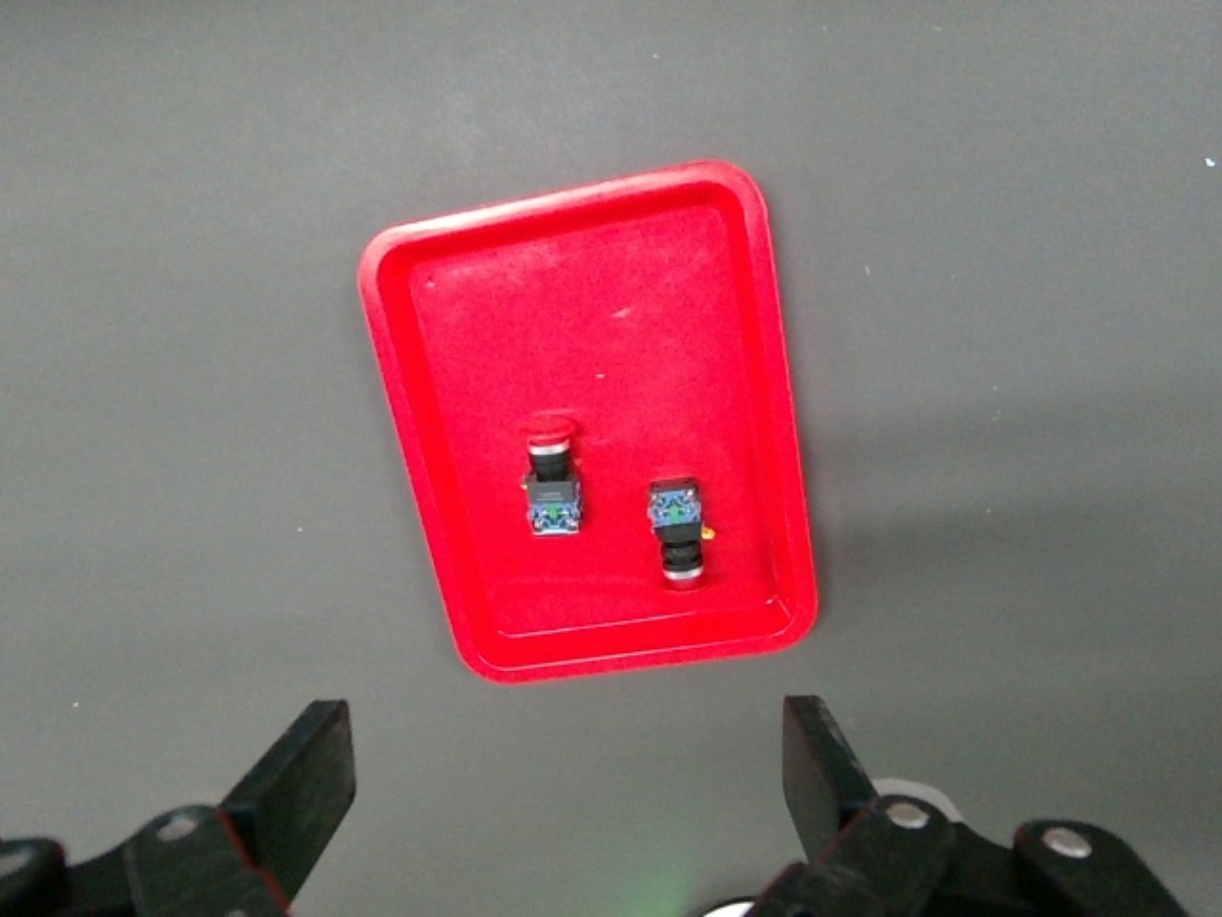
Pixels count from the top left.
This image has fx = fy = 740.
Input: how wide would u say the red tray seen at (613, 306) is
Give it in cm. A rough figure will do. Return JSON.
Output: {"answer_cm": 26}
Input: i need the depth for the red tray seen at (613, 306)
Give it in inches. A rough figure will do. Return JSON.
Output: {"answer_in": 19}
